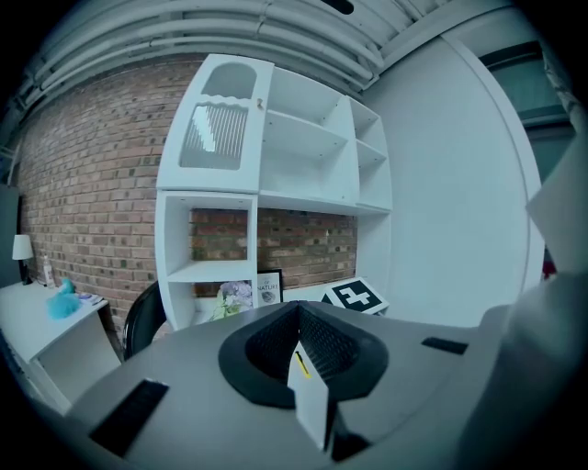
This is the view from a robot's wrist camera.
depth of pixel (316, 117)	73 centimetres
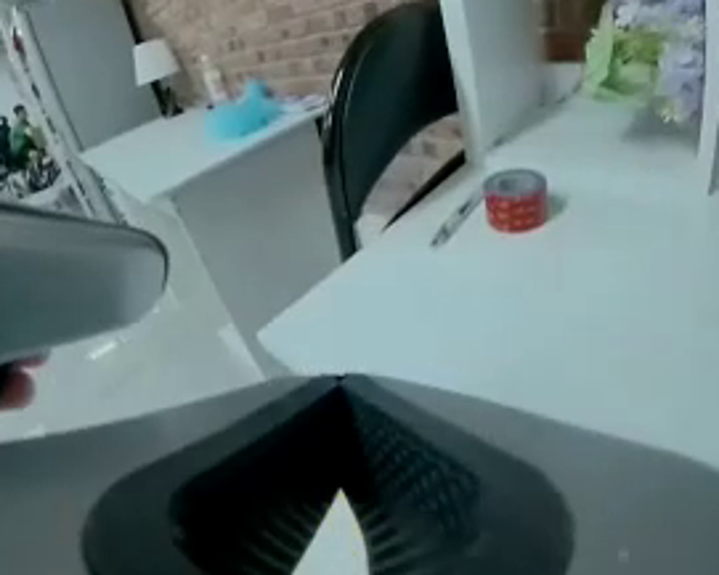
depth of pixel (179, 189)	82 centimetres
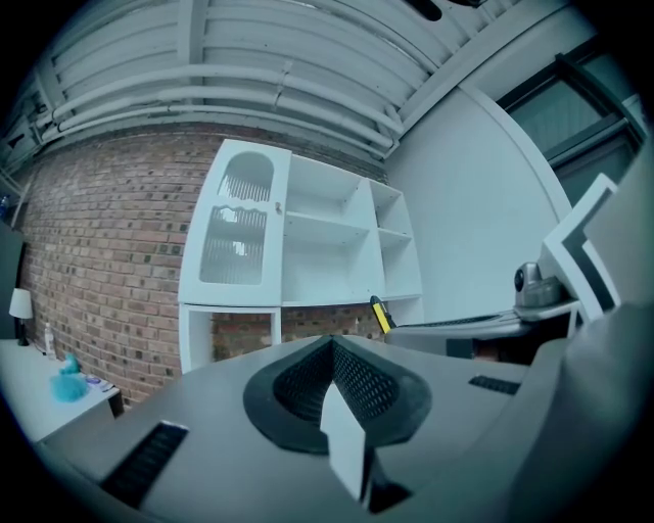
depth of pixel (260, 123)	92 centimetres
